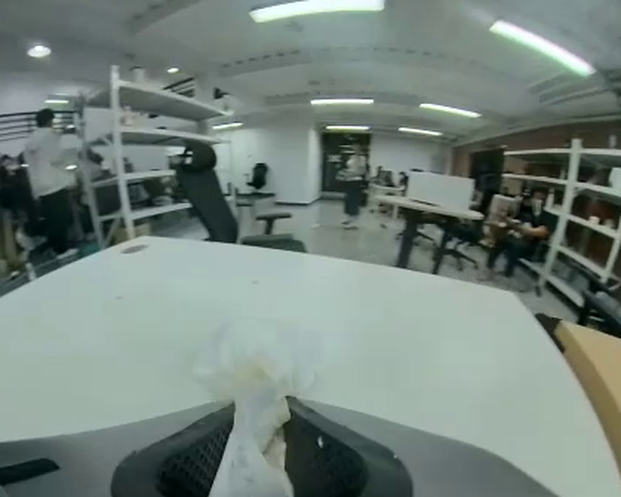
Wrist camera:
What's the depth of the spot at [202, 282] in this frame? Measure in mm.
About 265 millimetres.
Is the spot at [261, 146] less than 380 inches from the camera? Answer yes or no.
Yes
